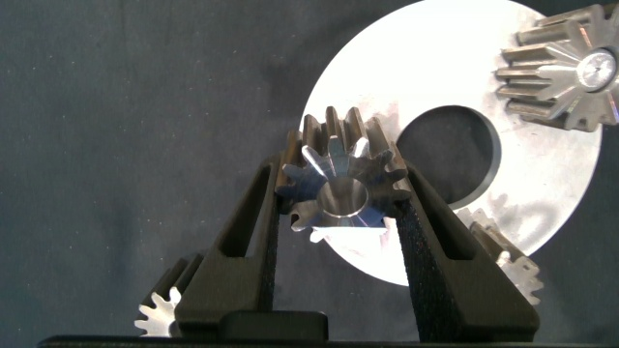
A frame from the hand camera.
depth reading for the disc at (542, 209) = 158 millimetres
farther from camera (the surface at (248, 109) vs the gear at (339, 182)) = the surface at (248, 109)
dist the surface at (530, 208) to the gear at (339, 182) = 119 millimetres
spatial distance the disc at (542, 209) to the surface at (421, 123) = 78 millimetres
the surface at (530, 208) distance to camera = 158 millimetres
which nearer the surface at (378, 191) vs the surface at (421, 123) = the surface at (378, 191)
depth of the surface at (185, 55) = 144 millimetres
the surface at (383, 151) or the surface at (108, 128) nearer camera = the surface at (383, 151)
